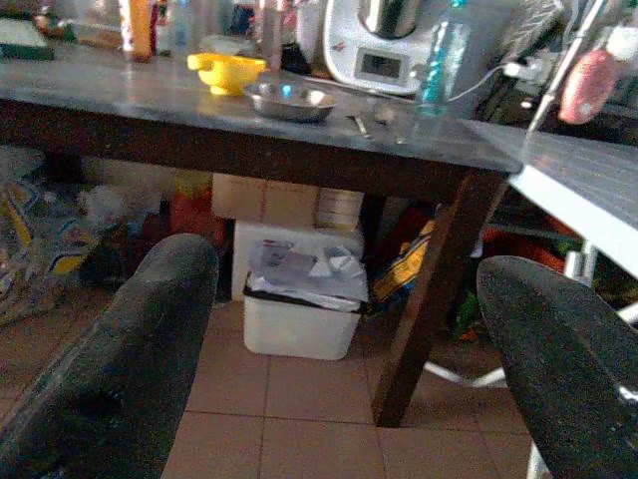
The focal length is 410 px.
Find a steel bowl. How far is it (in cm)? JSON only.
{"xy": [309, 107], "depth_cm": 57.9}
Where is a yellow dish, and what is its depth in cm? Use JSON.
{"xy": [226, 74], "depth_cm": 65.6}
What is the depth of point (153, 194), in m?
1.237
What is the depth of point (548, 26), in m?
0.972
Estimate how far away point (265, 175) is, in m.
0.641
